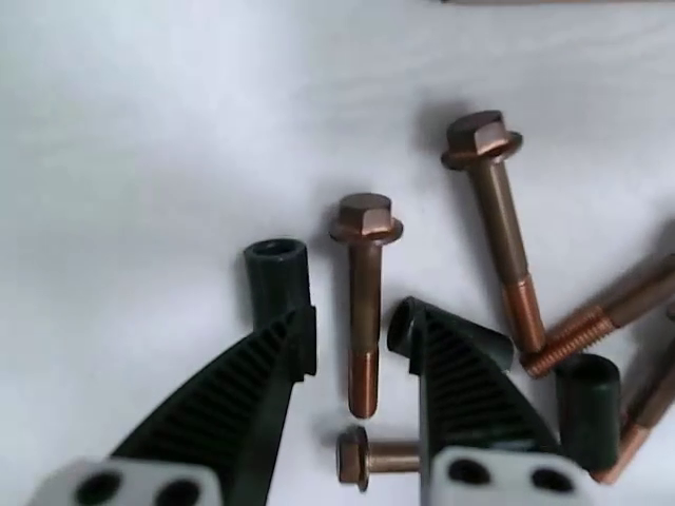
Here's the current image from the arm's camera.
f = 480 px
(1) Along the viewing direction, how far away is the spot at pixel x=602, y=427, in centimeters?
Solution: 16
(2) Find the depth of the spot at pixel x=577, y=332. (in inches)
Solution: 6
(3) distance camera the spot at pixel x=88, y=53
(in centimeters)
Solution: 14
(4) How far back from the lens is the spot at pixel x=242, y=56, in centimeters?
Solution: 14
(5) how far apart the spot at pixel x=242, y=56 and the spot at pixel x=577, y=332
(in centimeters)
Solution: 13
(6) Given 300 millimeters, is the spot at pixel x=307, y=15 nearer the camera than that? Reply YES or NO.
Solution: YES.
